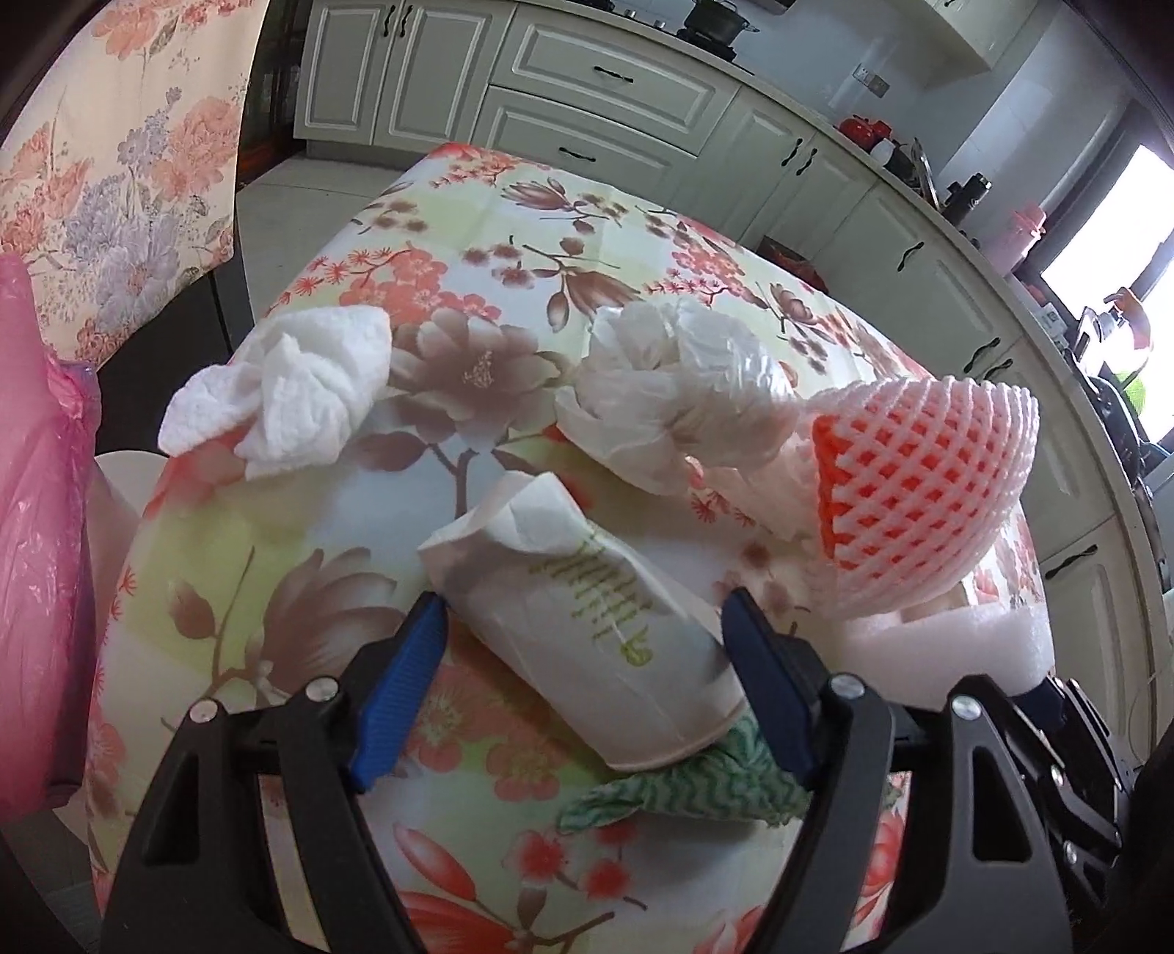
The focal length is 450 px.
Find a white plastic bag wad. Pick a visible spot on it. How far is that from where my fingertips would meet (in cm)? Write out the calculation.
Where the fingertips would meet: at (583, 601), depth: about 13.1 cm
White plastic bag wad: at (676, 396), depth: about 13.8 cm
Ahead = object depth - fingertip depth = 13.8 - 13.1 = 0.7 cm
Right of the fingertips: about 2.9 cm
Down from the fingertips: about -6.2 cm
Straight-line distance = sqrt(ahead^2 + right^2 + down^2) = sqrt(0.7^2 + 2.9^2 + (-6.2)^2) = 6.9 cm
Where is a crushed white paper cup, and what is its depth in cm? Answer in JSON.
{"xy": [588, 631], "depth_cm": 10.7}
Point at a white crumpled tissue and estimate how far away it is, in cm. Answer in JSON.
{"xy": [287, 392], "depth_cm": 10.6}
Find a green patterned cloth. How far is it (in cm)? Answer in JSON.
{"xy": [683, 789], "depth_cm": 10.5}
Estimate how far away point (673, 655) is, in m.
0.11
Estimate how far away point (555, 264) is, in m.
0.24
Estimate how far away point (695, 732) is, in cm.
10.5
